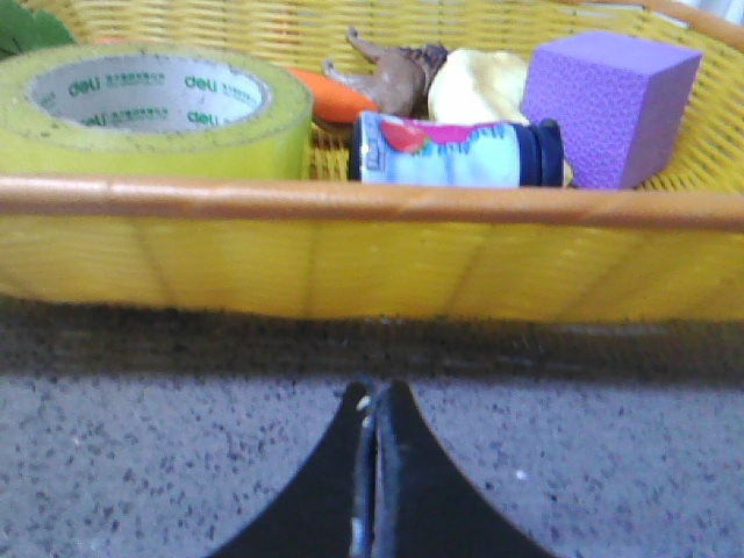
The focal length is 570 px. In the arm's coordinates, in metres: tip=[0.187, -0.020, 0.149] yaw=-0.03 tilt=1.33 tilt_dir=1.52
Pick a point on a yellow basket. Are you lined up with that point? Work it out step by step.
Yellow basket: at (321, 247)
Spot straight below the gripper: (364, 553)
Offset right in the image ≈ -0.016 m
Offset up in the image ≈ 0.051 m
Image right, in the arm's axes = (cos(yaw), sin(yaw)) = (cos(-0.03), sin(-0.03)) = (1.000, -0.030)
Image up, in the arm's axes = (-sin(yaw), cos(yaw)) = (0.030, 1.000)
Move = offset right × image right + offset up × image up = -0.016 × (1.000, -0.030) + 0.051 × (0.030, 1.000) = (-0.014, 0.051) m
Goal = tip + move = (0.187, -0.020) + (-0.014, 0.051) = (0.173, 0.031) m
Length of the move = √((-0.014)² + 0.051²) = 0.053 m
Lined up (within 0.02 m)? 0.053 ≥ 0.02, so no
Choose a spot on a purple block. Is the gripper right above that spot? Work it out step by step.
Purple block: at (616, 90)
Spot straight below the gripper: (364, 553)
Offset right in the image ≈ 0.108 m
Offset up in the image ≈ 0.175 m
Image right, in the arm's axes = (cos(yaw), sin(yaw)) = (cos(-0.03), sin(-0.03)) = (1.000, -0.030)
Image up, in the arm's axes = (-sin(yaw), cos(yaw)) = (0.030, 1.000)
Move = offset right × image right + offset up × image up = 0.108 × (1.000, -0.030) + 0.175 × (0.030, 1.000) = (0.113, 0.172) m
Goal = tip + move = (0.187, -0.020) + (0.113, 0.172) = (0.300, 0.152) m
Length of the move = √(0.113² + 0.172²) = 0.206 m
Lined up (within 0.02 m)? 0.206 ≥ 0.02, so no
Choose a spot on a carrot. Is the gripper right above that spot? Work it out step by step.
Carrot: at (340, 104)
Spot straight below the gripper: (364, 553)
Offset right in the image ≈ -0.015 m
Offset up in the image ≈ 0.206 m
Image right, in the arm's axes = (cos(yaw), sin(yaw)) = (cos(-0.03), sin(-0.03)) = (1.000, -0.030)
Image up, in the arm's axes = (-sin(yaw), cos(yaw)) = (0.030, 1.000)
Move = offset right × image right + offset up × image up = -0.015 × (1.000, -0.030) + 0.206 × (0.030, 1.000) = (-0.009, 0.206) m
Goal = tip + move = (0.187, -0.020) + (-0.009, 0.206) = (0.178, 0.186) m
Length of the move = √((-0.009)² + 0.206²) = 0.206 m
Lined up (within 0.02 m)? 0.206 ≥ 0.02, so no
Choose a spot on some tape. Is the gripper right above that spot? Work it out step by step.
Tape: at (120, 109)
Spot straight below the gripper: (364, 553)
Offset right in the image ≈ -0.106 m
Offset up in the image ≈ 0.159 m
Image right, in the arm's axes = (cos(yaw), sin(yaw)) = (cos(-0.03), sin(-0.03)) = (1.000, -0.030)
Image up, in the arm's axes = (-sin(yaw), cos(yaw)) = (0.030, 1.000)
Move = offset right × image right + offset up × image up = -0.106 × (1.000, -0.030) + 0.159 × (0.030, 1.000) = (-0.101, 0.162) m
Goal = tip + move = (0.187, -0.020) + (-0.101, 0.162) = (0.086, 0.142) m
Length of the move = √((-0.101)² + 0.162²) = 0.191 m
Lined up (within 0.02 m)? 0.191 ≥ 0.02, so no
